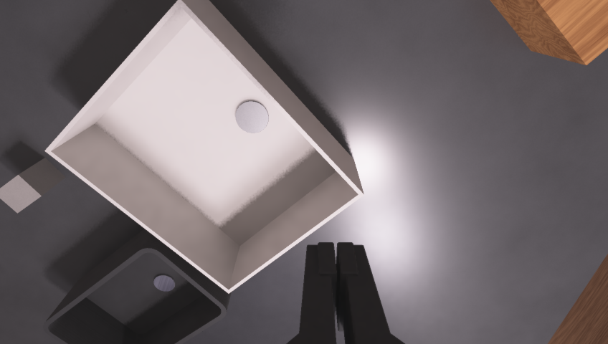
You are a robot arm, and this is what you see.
**What is the distance between the camera and the coin seen at (252, 117), in metres?**
0.268

**distance from camera to the tray seen at (138, 299), in metres?**
0.349

**how far away is the bin seen at (201, 153) from the camera in this shot
In metres, please.**
0.283

**Point (581, 270) vs the block seen at (30, 185): is the first one nearer the camera? Return a boolean.**
false

**Point (221, 226) is it farther from camera than point (379, 95)? Return a boolean.**
true

**For point (599, 28) and point (297, 277), which is farther from the camera?**
point (297, 277)

